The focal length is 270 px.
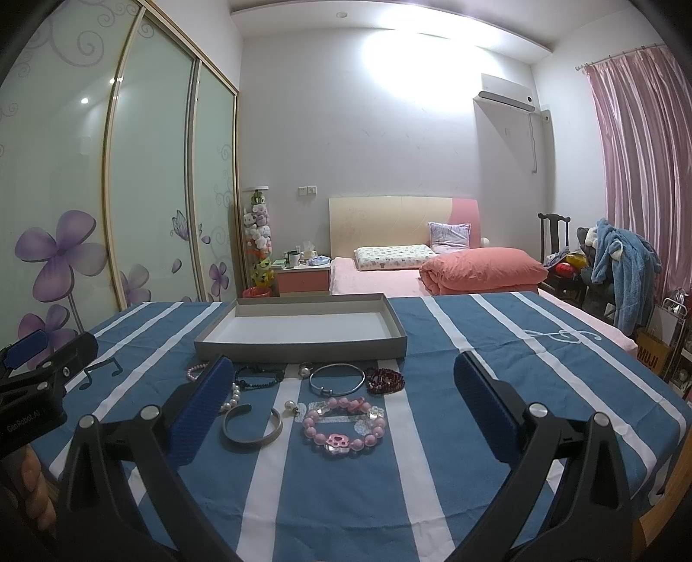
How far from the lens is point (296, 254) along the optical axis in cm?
230.2

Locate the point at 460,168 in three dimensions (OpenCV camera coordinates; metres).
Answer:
(1.154, -1.134, 2.305)

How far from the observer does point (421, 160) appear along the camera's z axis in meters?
2.287

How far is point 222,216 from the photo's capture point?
2016 millimetres

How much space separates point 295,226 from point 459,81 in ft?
7.816

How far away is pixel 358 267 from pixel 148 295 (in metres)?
1.489

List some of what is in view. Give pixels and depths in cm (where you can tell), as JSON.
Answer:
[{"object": "pink bed", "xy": [389, 283], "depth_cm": 172.1}, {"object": "empty grey tray", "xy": [297, 346], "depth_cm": 35.7}, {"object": "thin silver bangle", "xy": [337, 378]}, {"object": "silver cuff", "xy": [251, 428], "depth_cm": 24.1}, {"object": "dark red bead bracelet", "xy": [386, 380]}, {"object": "pink bead bracelet", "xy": [341, 422]}]

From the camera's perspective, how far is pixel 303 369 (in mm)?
338

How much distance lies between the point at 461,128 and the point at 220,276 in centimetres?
267.7

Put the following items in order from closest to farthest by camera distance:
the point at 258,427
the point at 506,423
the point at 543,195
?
the point at 506,423, the point at 258,427, the point at 543,195

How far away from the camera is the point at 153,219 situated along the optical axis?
1141 mm

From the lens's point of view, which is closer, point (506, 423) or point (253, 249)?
point (506, 423)

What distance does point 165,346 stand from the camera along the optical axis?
40.2 cm

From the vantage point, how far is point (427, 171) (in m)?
2.315

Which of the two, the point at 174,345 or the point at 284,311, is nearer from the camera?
the point at 174,345

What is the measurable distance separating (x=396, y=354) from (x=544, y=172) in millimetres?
3313

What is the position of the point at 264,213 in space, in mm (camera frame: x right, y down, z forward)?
(-701, -599, 2211)

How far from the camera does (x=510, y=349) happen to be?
357mm
